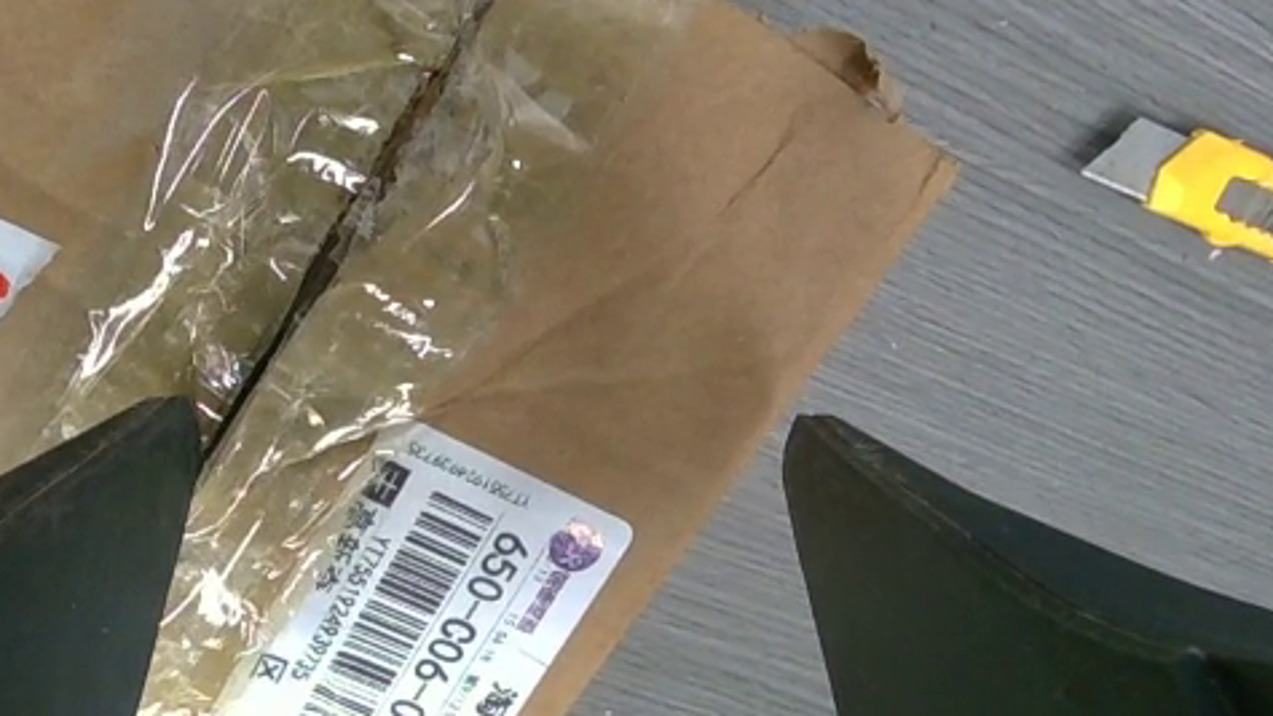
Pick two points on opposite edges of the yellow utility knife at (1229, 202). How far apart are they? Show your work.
True span ~ 2.6 cm
Opposite edges: (1211, 247), (1253, 148)
Span in the image = sqrt((1253 - 1211)**2 + (247 - 148)**2) = 108 px
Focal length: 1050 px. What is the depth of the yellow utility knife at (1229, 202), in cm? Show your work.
Distance = focal length * true span / span in the image = 1050 * 2.6 / 108 = 25.3 cm
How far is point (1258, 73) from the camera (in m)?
0.261
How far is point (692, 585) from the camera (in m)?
0.283
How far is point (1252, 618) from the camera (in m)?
0.075
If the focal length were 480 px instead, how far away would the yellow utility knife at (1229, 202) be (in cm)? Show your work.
Distance = focal length * true span / span in the image = 480 * 2.6 / 108 = 11.6 cm
